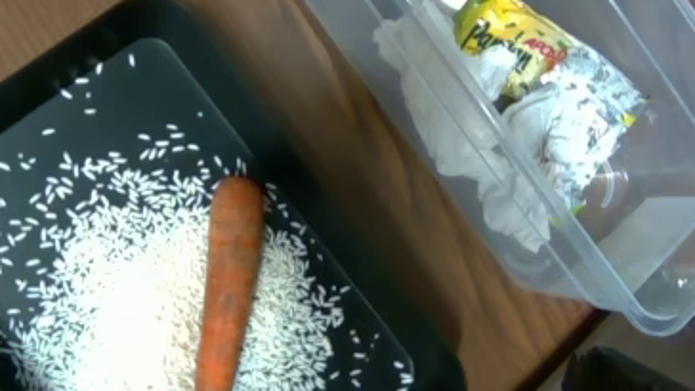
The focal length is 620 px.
<question>Is the spot at pixel (x=688, y=39) more than 60 centimetres from where the picture was taken? Write 1 for yes and 0 for no.</question>
<answer>0</answer>
<question>Please verify whether the lens is less than 5 centimetres from the spot at pixel (x=585, y=388). Write 1 for yes and 0 for no.</question>
<answer>0</answer>
<question>What's the camera's distance to the spot at pixel (x=508, y=121)? I need it in centimeters.</question>
<answer>36.8 centimetres</answer>
<question>Roughly how far is the spot at pixel (x=443, y=102) from the spot at pixel (x=501, y=142) in the actual scene? I need it in centimeters.</question>
<answer>3.6 centimetres</answer>
<question>Which has the larger distance to the camera, the spot at pixel (x=443, y=102) or the spot at pixel (x=640, y=246)?</question>
<answer>the spot at pixel (x=640, y=246)</answer>
